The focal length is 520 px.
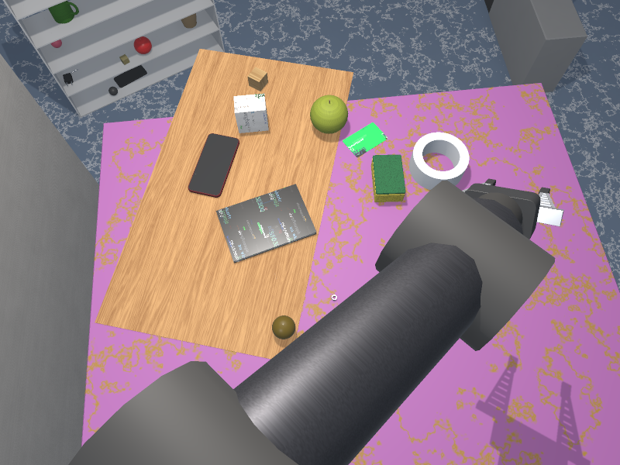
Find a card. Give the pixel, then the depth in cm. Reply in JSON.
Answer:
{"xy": [365, 139], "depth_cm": 113.4}

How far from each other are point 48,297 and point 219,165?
43.9 centimetres

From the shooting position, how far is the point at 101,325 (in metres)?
0.967

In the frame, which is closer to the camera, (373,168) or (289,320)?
(289,320)

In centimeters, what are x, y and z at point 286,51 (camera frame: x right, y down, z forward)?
(-11.3, -86.4, 248.2)

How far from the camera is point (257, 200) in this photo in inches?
41.84

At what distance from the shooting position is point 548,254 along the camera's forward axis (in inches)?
17.32

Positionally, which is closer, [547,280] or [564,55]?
[547,280]

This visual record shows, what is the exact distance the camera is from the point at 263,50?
97.82 inches

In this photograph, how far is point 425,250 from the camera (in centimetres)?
41.8

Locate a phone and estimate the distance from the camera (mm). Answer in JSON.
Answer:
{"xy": [214, 165], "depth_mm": 1100}

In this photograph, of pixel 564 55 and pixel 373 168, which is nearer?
pixel 373 168

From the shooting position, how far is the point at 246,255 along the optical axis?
101.2cm

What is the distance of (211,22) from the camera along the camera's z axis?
2369mm

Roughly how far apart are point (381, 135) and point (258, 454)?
95.4cm

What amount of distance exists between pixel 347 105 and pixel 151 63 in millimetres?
1605

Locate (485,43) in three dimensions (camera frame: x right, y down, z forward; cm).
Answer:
(84.3, -91.0, 249.6)

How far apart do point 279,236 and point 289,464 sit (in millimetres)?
771

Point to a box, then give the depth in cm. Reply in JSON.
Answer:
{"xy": [251, 113], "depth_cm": 108.5}

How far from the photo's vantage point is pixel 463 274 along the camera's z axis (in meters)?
0.403
